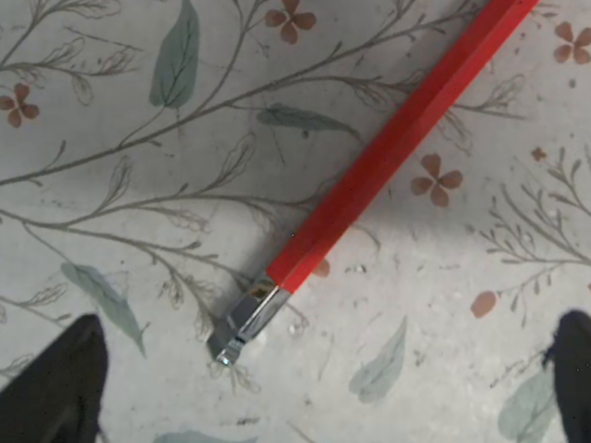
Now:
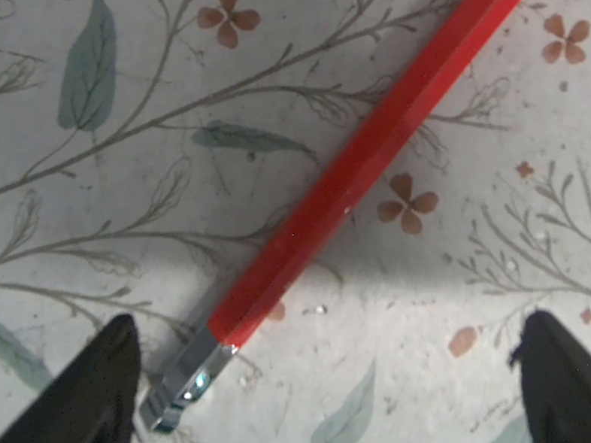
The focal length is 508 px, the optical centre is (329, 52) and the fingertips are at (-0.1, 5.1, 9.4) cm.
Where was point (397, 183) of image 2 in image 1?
[427, 162]
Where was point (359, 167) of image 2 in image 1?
[396, 145]
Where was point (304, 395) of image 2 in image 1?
[344, 345]
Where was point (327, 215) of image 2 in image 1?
[368, 186]
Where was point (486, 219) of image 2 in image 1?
[504, 197]
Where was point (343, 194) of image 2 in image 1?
[382, 167]
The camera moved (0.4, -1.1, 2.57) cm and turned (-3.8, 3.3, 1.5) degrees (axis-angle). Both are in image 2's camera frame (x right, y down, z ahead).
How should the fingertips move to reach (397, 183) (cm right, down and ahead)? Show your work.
Same point in image 1: (427, 162)
Lens distortion: small
With the camera's turn undone = (427, 162) rotated by (3.8, -3.3, -1.5) degrees = (398, 124)
Parallax in y = 124 − 183 = -59 px
Pixels from centre = 124 − 52 = 72 px
Depth = (focal length × move down − pixels from centre × move ahead) ÷ parallax = (508 × (-1.1) − 72 × 2.57) ÷ (-59) = (-558.8 − 185.04) ÷ (-59) = -743.84 ÷ (-59) = 12.6 cm
Right of the camera ≈ 1.7 cm
Down from the camera ≈ 3.0 cm
Offset = (right, down, depth) − fingertips = (1.7, 3.0, 12.6) − (-0.1, 5.1, 9.4) = (1.8, -2.1, 3.2) cm
Would the fingertips close on that exact spot? no
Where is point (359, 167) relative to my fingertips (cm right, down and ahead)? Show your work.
Same point in image 1: (396, 145)
Lens distortion: small
With the camera's turn undone = (396, 145) rotated by (3.8, -3.3, -1.5) degrees = (368, 109)
Parallax in y = 109 − 167 = -58 px
Pixels from centre = 109 − 52 = 57 px
Depth = (focal length × move down − pixels from centre × move ahead) ÷ parallax = (508 × (-1.1) − 57 × 2.57) ÷ (-58) = (-558.8 − 146.49) ÷ (-58) = -705.29 ÷ (-58) = 12.2 cm
Right of the camera ≈ 0.7 cm
Down from the camera ≈ 2.6 cm
Offset = (right, down, depth) − fingertips = (0.7, 2.6, 12.2) − (-0.1, 5.1, 9.4) = (0.8, -2.5, 2.8) cm
Would the fingertips close on that exact spot? no
